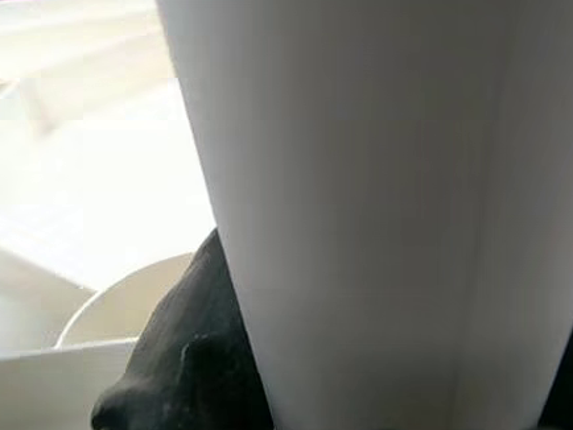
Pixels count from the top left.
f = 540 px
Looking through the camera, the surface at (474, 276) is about 61 millimetres away.
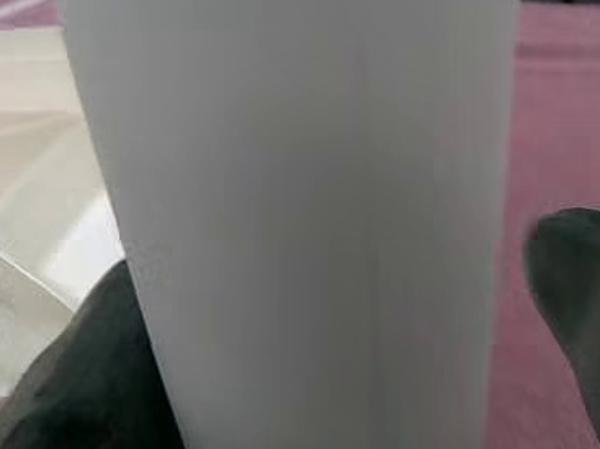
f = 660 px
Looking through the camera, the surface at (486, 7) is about 57 millimetres away.
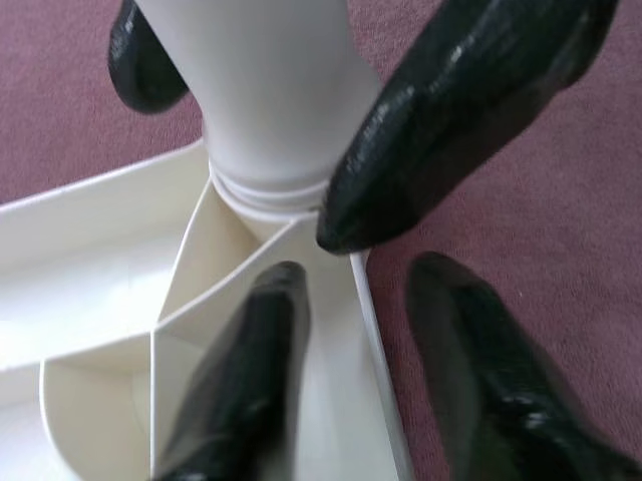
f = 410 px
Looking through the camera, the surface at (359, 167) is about 71 millimetres away.
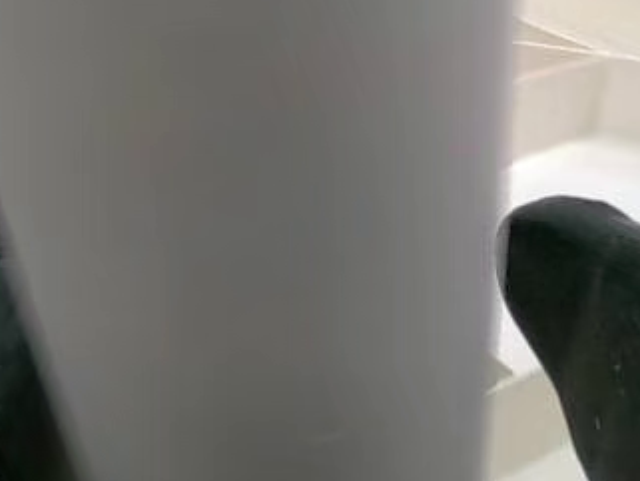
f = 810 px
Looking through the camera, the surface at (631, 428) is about 75 millimetres away.
